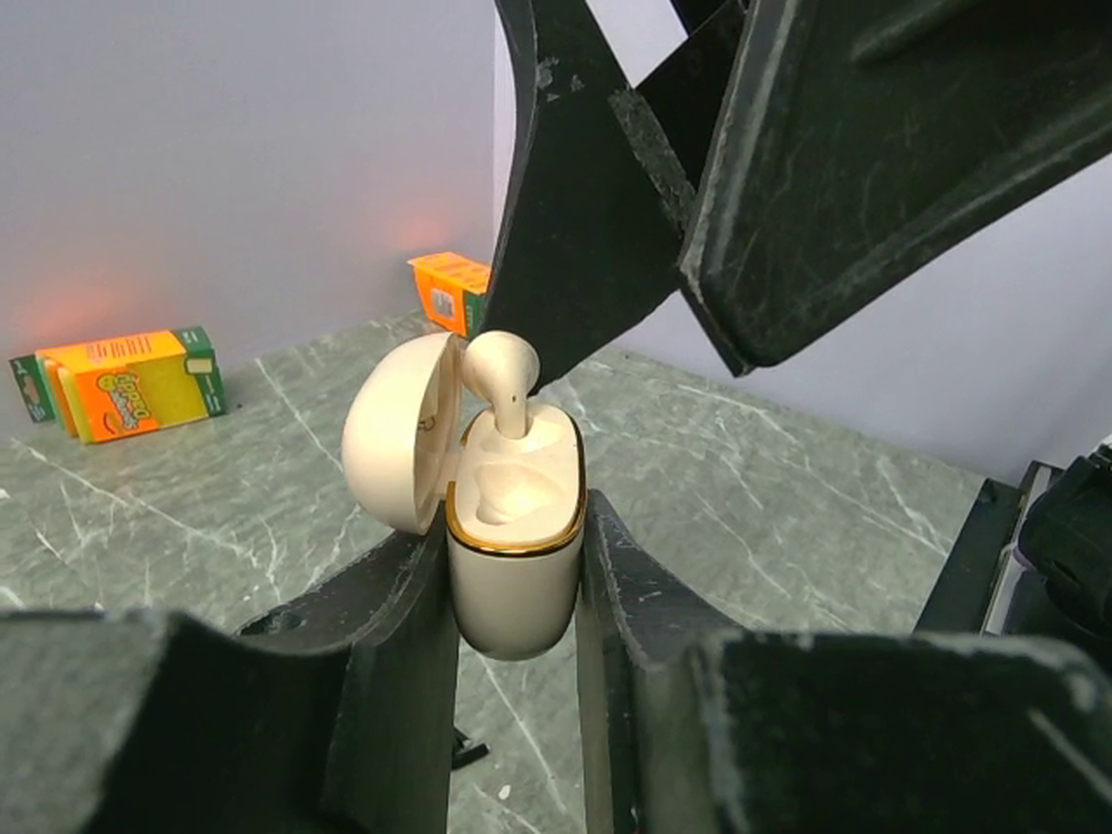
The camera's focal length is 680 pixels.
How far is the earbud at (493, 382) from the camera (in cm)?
14.0
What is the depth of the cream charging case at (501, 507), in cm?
11.3
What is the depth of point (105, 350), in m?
0.62
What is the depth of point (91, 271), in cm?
63.0
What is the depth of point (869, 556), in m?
0.53
